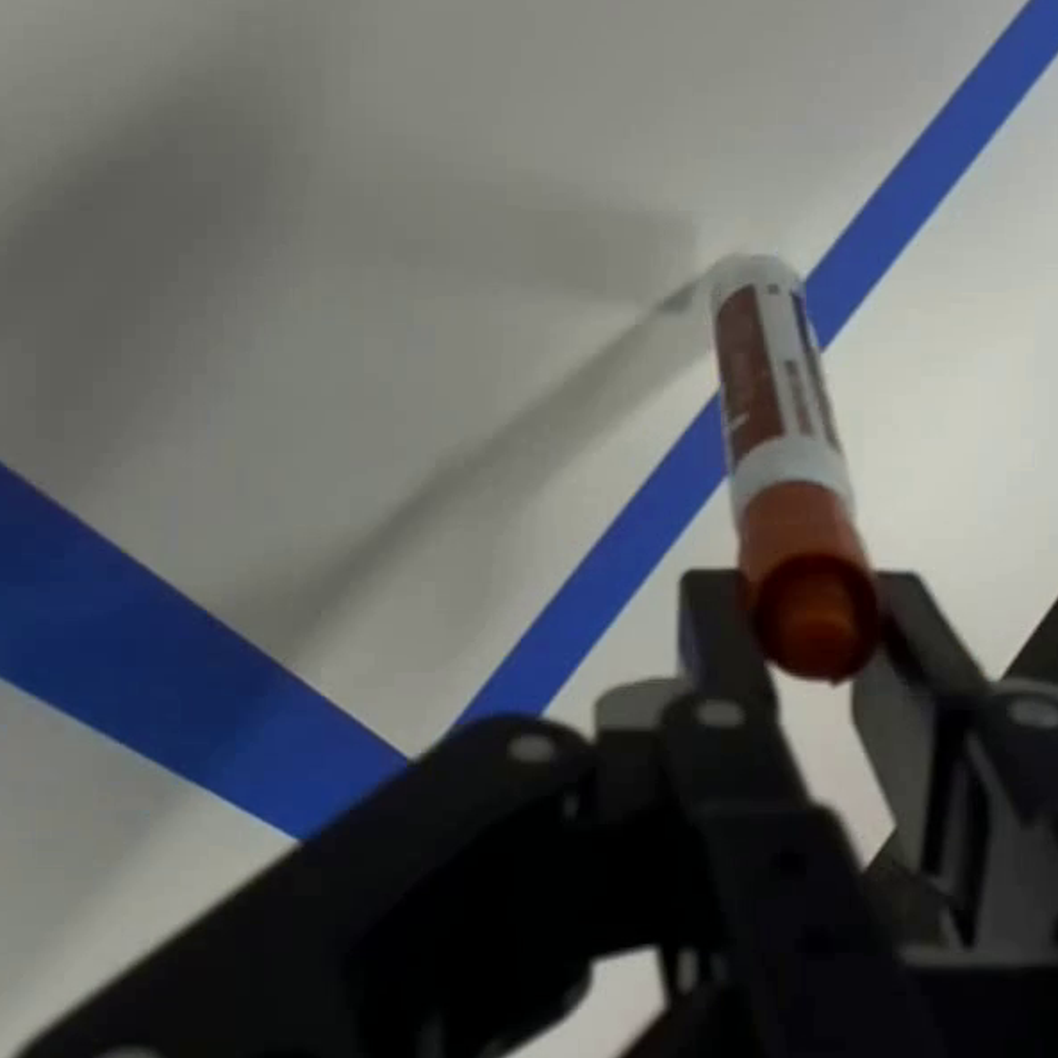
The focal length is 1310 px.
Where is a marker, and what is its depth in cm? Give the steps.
Location: (776, 388)
Edges: (728, 483), (845, 455)
Span in pixels = sqrt((845 - 728)**2 + (483 - 455)**2) = 120 px
True span ~ 1.7 cm
Distance = focal length * true span / span in pixels = 1310 * 1.7 / 120 = 18.6 cm
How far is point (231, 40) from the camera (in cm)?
16.5
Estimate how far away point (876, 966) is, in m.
0.086
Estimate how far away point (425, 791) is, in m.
0.114
